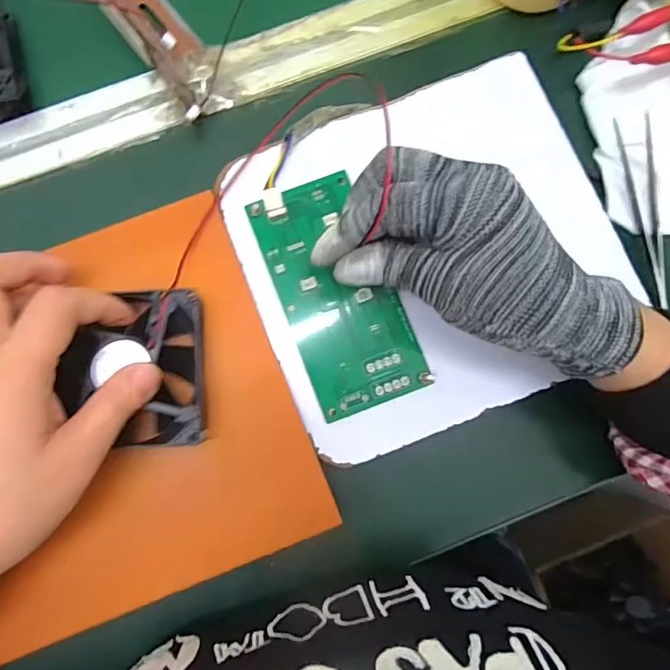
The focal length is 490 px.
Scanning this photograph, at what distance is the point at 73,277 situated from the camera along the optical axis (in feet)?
0.77

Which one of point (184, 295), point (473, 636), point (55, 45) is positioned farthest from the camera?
point (55, 45)

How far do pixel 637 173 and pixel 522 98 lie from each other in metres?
0.08

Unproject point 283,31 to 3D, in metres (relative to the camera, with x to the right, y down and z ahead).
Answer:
(-0.037, -0.206, 0.315)

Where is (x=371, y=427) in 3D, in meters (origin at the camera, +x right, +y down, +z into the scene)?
(0.017, 0.050, 0.282)

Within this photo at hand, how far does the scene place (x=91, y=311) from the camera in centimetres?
21.3

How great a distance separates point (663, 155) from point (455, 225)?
188mm

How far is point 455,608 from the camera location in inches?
9.07

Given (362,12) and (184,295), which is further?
(362,12)

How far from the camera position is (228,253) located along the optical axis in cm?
27.7

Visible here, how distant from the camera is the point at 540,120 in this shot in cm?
31.7

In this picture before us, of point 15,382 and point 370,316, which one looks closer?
point 15,382

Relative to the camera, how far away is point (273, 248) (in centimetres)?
28.1

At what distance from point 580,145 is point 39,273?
0.33 meters

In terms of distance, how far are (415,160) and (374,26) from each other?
160 millimetres

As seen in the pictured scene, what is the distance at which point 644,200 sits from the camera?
1.067 feet

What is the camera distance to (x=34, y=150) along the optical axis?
28.0cm

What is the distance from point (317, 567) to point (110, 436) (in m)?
0.14

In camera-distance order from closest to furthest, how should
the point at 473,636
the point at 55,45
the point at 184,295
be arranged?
the point at 473,636, the point at 184,295, the point at 55,45

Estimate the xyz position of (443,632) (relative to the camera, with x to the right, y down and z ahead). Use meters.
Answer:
(0.042, 0.122, 0.218)

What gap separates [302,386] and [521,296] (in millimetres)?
120

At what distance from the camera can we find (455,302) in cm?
23.1
